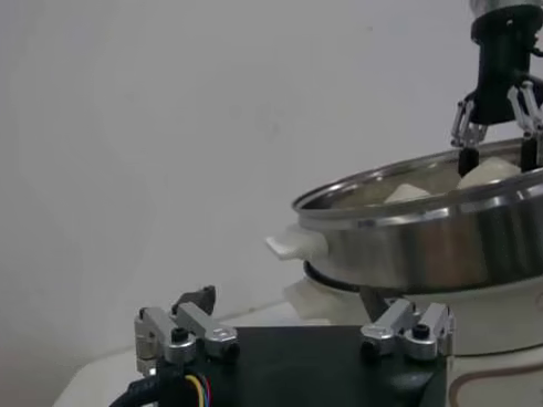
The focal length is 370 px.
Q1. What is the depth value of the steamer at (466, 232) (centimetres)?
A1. Approximately 25.8 centimetres.

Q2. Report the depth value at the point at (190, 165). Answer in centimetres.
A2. Depth: 65.9 centimetres.

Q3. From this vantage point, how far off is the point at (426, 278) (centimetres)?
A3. Roughly 26.9 centimetres from the viewpoint.

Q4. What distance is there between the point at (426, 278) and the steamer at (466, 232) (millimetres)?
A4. Around 43 millimetres.

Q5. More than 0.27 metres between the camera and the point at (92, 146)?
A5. yep

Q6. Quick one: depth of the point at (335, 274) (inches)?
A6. 12.5 inches.

